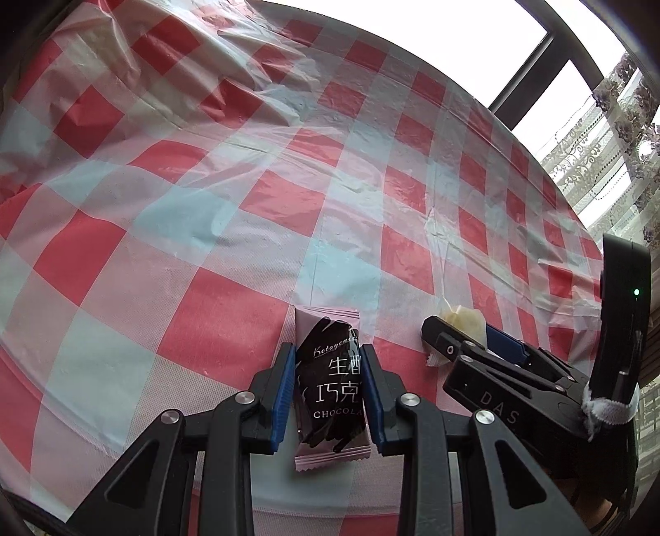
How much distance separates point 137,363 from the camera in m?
0.093

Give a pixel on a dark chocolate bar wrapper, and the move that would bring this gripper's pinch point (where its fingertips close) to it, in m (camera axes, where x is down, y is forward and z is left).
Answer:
[330,392], offset (0.010, -0.030, -0.002)

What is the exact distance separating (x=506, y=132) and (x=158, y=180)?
543mm

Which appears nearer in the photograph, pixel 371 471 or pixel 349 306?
pixel 371 471

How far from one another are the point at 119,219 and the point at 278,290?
11.8 centimetres

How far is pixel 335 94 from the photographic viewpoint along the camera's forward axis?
0.276 metres

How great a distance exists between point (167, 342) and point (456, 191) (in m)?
0.365

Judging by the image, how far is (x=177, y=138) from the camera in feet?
0.583

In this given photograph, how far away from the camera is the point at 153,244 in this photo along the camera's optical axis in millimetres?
125

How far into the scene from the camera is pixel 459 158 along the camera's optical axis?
31.5 centimetres

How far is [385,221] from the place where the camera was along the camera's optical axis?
0.226 metres

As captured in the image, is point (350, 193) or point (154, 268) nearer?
point (154, 268)

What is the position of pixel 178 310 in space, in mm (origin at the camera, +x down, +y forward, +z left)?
(13, 115, 76)

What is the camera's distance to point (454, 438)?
0.061 meters

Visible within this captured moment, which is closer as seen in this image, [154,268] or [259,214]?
[154,268]

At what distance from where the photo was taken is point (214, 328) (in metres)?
0.119

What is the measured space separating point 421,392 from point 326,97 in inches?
13.76

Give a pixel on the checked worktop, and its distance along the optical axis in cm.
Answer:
(248, 206), 16.9 cm

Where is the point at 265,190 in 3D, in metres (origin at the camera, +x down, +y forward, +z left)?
(-0.073, 0.183, 0.047)
